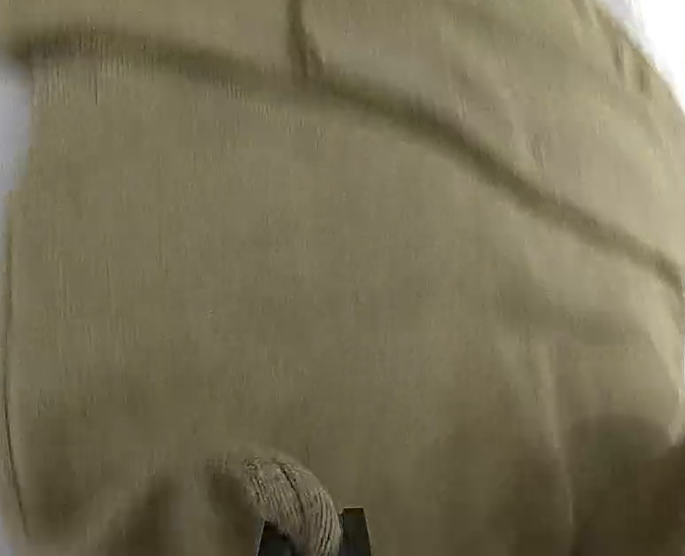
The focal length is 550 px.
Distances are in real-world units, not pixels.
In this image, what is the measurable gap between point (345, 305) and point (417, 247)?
3.6 centimetres

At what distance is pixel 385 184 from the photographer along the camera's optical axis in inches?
7.51

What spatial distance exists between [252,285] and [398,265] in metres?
0.051

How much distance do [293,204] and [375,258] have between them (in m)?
0.032

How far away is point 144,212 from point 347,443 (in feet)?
0.306

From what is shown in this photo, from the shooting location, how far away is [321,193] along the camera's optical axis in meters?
0.181

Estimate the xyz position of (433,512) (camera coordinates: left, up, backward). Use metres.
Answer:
(-0.031, -0.075, -0.165)

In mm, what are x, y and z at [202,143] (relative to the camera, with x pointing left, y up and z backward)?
(44, 44, -168)

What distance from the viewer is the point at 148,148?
0.162 meters

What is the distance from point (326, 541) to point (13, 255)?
12.0 centimetres

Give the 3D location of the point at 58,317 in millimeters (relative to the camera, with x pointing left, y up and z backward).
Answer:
(80, -9, -140)

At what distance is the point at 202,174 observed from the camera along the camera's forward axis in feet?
0.547

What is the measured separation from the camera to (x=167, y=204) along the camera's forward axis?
6.34 inches

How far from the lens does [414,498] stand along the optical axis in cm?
16.3

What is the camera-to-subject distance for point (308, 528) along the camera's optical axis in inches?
3.67

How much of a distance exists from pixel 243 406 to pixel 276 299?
34mm

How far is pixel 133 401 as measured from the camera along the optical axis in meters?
0.141

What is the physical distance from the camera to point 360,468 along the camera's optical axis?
15.8 centimetres
